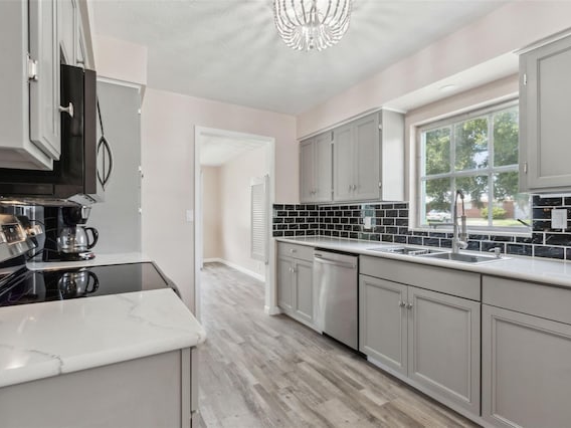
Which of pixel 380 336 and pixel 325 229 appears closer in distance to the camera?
pixel 380 336

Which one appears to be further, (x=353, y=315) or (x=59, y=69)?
(x=353, y=315)

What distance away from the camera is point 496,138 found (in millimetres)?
2371

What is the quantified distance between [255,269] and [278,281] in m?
2.16

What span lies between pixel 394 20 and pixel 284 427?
2.60m

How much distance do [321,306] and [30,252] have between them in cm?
229

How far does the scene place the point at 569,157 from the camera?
1.64 m

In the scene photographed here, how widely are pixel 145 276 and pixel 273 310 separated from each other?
2520mm

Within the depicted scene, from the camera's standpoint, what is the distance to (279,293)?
376cm

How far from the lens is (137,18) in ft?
6.66

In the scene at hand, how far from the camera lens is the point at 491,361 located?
1.68 meters

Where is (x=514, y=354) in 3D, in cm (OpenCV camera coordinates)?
(117, 72, 158)

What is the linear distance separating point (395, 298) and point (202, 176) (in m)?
6.07

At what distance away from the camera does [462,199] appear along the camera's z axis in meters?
2.27

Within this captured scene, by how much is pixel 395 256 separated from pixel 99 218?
2135 mm

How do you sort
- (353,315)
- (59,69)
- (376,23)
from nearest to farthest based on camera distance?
(59,69), (376,23), (353,315)

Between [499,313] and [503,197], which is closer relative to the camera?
[499,313]

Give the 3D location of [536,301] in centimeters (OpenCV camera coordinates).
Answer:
(121, 43, 149)

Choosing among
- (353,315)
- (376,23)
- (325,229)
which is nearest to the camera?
(376,23)

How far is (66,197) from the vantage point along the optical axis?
985mm

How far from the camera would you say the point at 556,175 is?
1.68m

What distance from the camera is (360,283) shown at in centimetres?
255

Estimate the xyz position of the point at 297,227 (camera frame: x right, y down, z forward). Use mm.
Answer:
(152, 177, 4031)
